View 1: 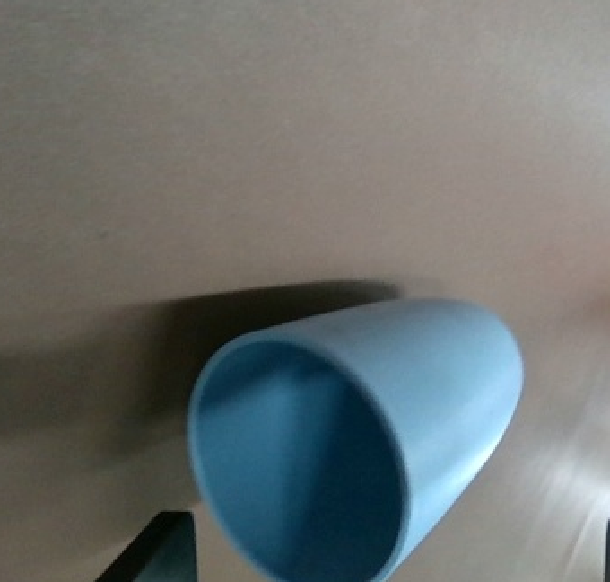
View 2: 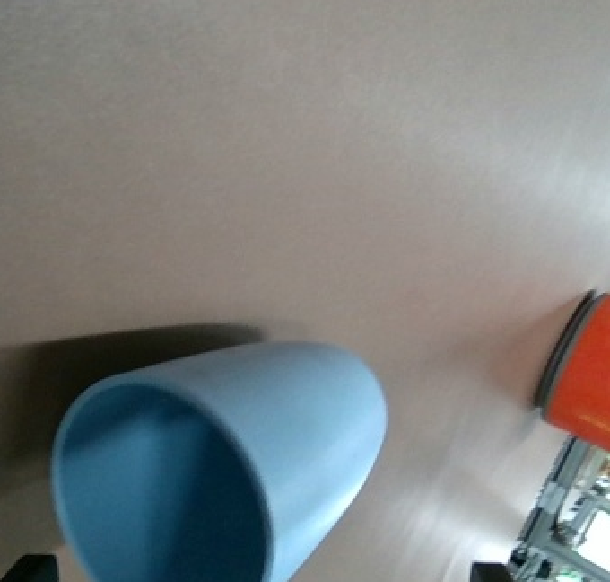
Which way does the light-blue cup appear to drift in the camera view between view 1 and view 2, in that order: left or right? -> Left
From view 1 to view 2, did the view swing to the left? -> No
